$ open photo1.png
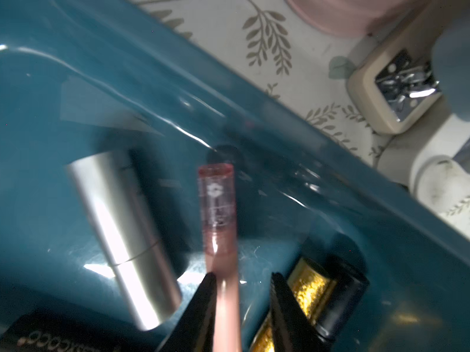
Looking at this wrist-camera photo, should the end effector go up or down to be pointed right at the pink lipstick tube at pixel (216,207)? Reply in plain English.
Seen from the hand camera, aiming at the pink lipstick tube at pixel (216,207) calls for a shift up.
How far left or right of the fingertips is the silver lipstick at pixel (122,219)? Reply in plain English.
Taken left-right from the claw, the silver lipstick at pixel (122,219) is located 5 cm left.
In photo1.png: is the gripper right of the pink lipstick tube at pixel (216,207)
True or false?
true
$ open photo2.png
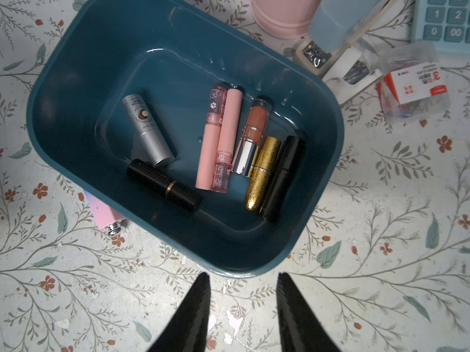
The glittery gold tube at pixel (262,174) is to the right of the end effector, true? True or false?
true
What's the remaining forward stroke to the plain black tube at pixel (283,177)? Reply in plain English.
The axial distance from the jaws to the plain black tube at pixel (283,177) is 11 cm.
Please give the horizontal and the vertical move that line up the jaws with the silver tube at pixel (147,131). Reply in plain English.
The gripper is lined up with the silver tube at pixel (147,131) once it moves 10 cm left and 3 cm up.
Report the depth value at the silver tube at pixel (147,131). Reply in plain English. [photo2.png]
Along the camera's viewing axis, the silver tube at pixel (147,131) is 20 cm out.
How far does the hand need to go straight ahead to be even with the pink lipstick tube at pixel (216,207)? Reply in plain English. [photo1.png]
The approach-axis offset between the TCP and the pink lipstick tube at pixel (216,207) is 1 cm.
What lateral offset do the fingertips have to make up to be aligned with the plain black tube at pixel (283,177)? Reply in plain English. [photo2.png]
Seen from the wrist camera, the plain black tube at pixel (283,177) is offset from the fingertips by 3 cm right.
